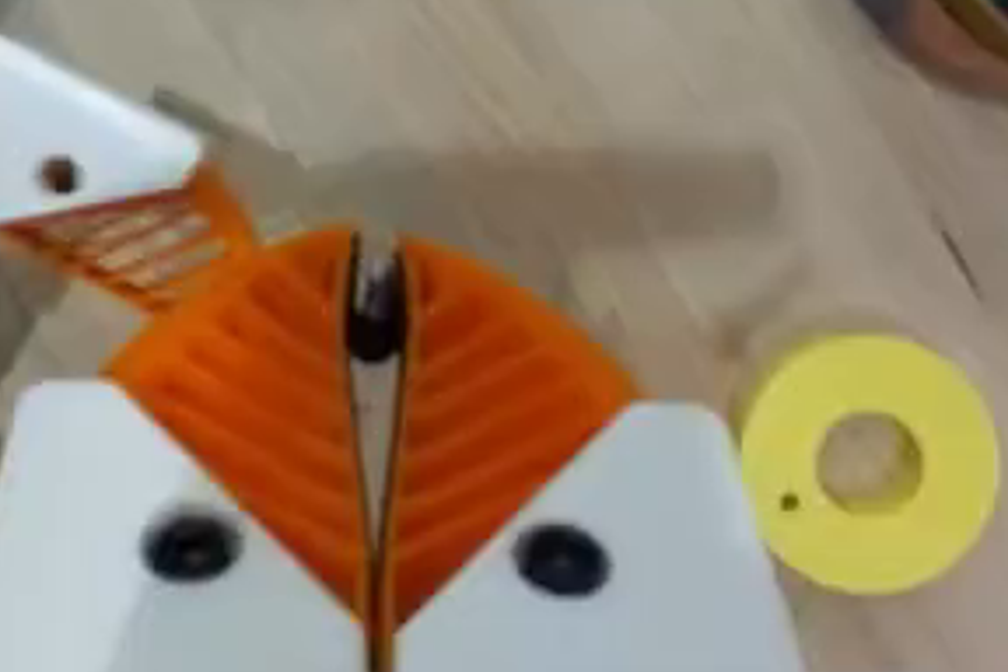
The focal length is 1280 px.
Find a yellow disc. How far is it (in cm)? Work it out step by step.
Position in the image: (876, 544)
Edges: (869, 337), (869, 593)
Apparent size = 593 - 337 = 256 px
Real size ~ 8.9 cm
Depth = focal length * real size / apparent size = 1280 * 8.9 / 256 = 44.5 cm
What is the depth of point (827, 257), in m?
0.45
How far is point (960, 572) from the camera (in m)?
0.46
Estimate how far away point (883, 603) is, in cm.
45.7
